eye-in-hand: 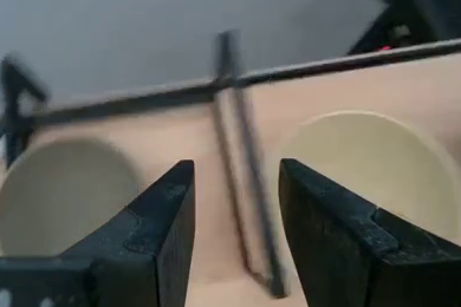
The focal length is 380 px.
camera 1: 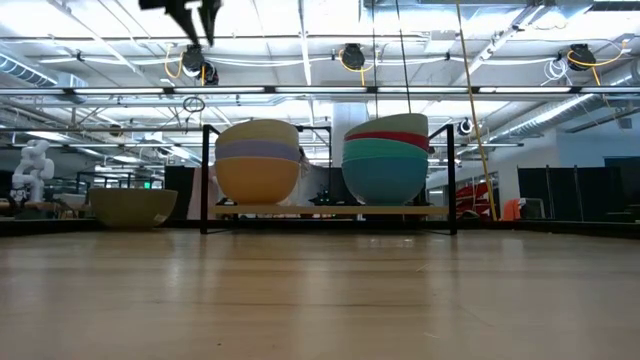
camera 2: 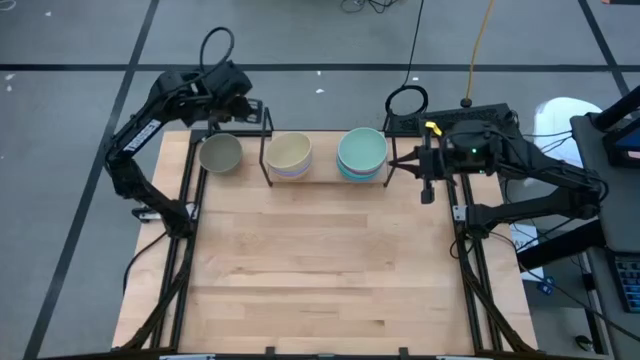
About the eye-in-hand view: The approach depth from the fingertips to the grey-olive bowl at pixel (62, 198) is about 23.7 centimetres.
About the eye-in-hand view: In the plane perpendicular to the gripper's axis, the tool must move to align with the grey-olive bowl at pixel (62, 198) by 15.7 centimetres to the left and 15.8 centimetres down.
